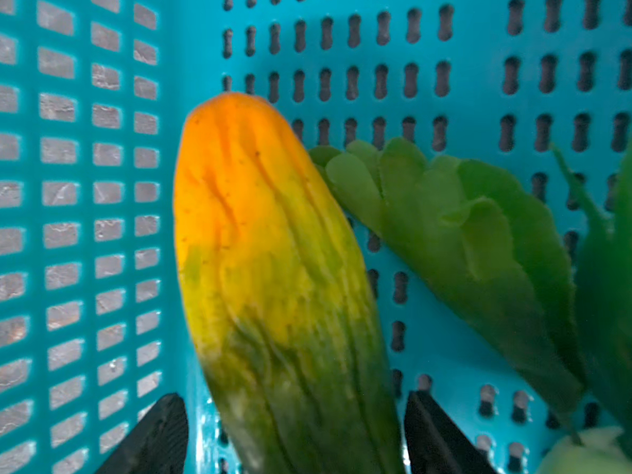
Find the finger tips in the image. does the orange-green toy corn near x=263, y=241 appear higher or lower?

higher

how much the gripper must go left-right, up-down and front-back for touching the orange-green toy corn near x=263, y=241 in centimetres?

left by 0.6, up by 4.5, forward by 0.9

